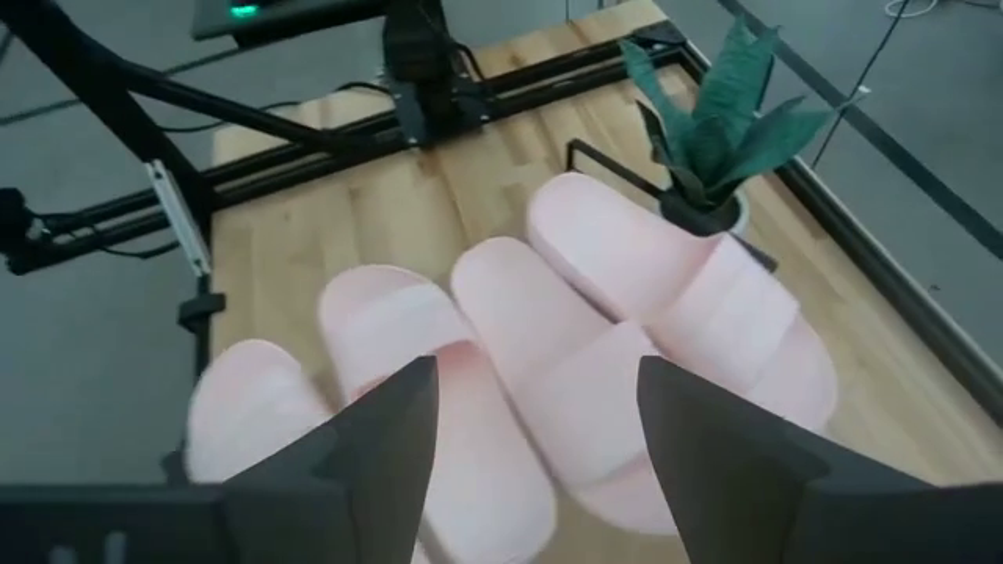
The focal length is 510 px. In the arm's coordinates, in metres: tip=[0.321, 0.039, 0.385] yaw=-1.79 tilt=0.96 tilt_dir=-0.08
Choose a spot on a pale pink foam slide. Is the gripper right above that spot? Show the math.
Pale pink foam slide: pixel (566, 354)
Where the gripper would land: (599, 559)
Offset right in the image ≈ -0.005 m
Offset up in the image ≈ 0.099 m
Image right, in the arm's axes = (cos(yaw), sin(yaw)) = (cos(-1.79), sin(-1.79)) = (-0.217, -0.976)
Image up, in the arm's axes = (-sin(yaw), cos(yaw)) = (0.976, -0.217)
Move = offset right × image right + offset up × image up = -0.005 × (-0.217, -0.976) + 0.099 × (0.976, -0.217) = (0.098, -0.017) m
Target = tip + move = (0.321, 0.039) + (0.098, -0.017) = (0.419, 0.022) m
Distance to move = √(0.098² + (-0.017)²) = 0.099 m
Lined up (within 0.02 m)? 0.099 ≥ 0.02, so no
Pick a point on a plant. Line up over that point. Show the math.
Plant: pixel (718, 146)
Where the gripper would land: (599, 559)
Offset right in the image ≈ 0.142 m
Offset up in the image ≈ 0.307 m
Image right, in the arm's axes = (cos(yaw), sin(yaw)) = (cos(-1.79), sin(-1.79)) = (-0.217, -0.976)
Image up, in the arm's axes = (-sin(yaw), cos(yaw)) = (0.976, -0.217)
Move = offset right × image right + offset up × image up = 0.142 × (-0.217, -0.976) + 0.307 × (0.976, -0.217) = (0.269, -0.205) m
Target = tip + move = (0.321, 0.039) + (0.269, -0.205) = (0.590, -0.166) m
Distance to move = √(0.269² + (-0.205)²) = 0.338 m
Lined up before the move (within 0.02 m)? 0.338 ≥ 0.02, so no
